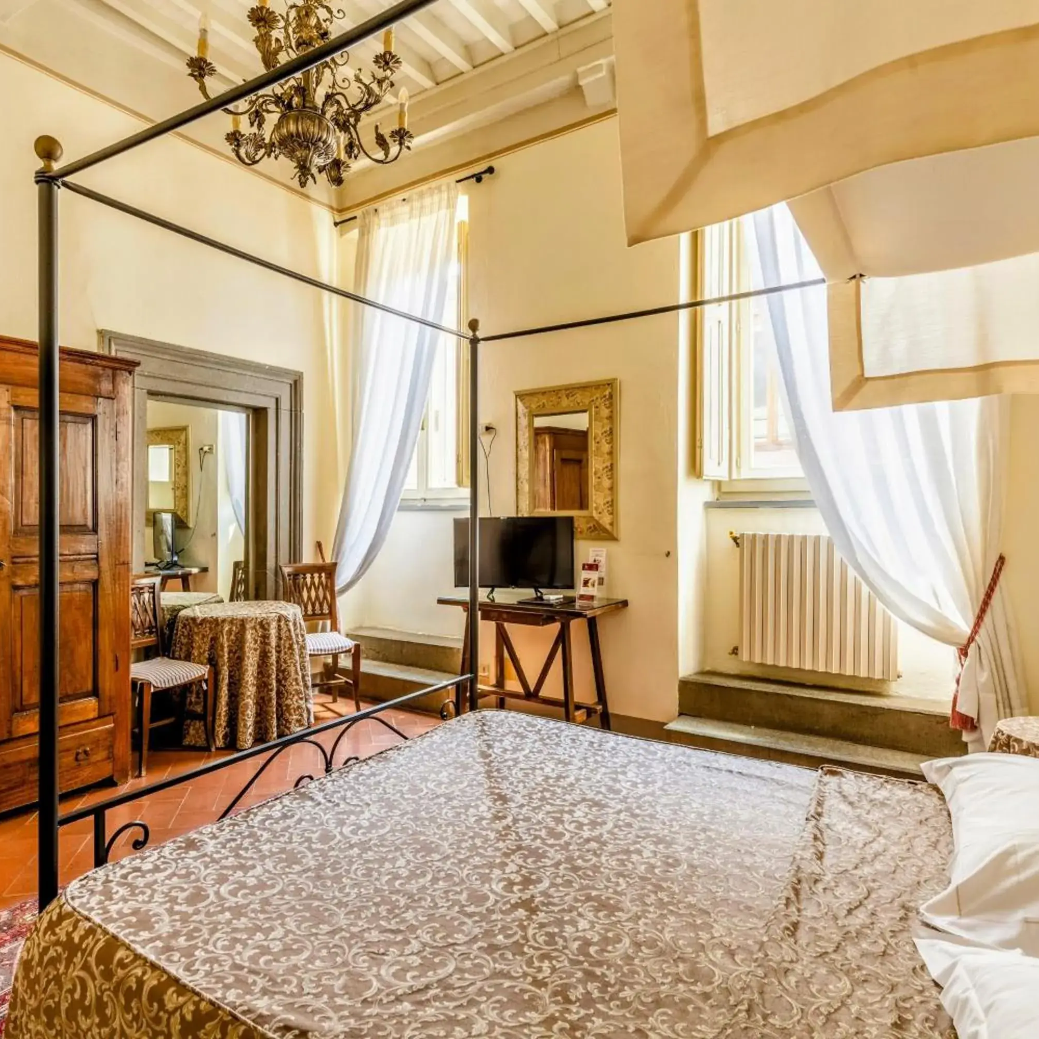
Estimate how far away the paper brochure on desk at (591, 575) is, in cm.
381.1
